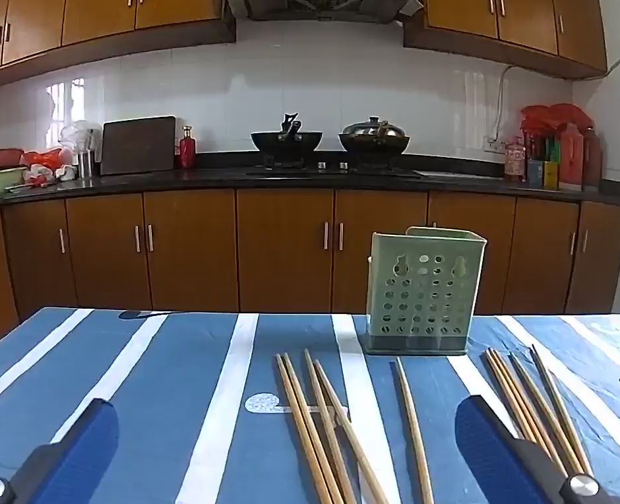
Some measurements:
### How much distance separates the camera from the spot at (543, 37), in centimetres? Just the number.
159.1

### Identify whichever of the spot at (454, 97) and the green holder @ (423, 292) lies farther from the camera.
spot at (454, 97)

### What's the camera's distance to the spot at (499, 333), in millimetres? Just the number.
524

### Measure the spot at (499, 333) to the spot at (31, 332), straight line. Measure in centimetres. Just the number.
66.8

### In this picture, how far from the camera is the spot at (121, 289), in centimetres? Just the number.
159.4

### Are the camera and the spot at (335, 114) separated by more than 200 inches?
No.

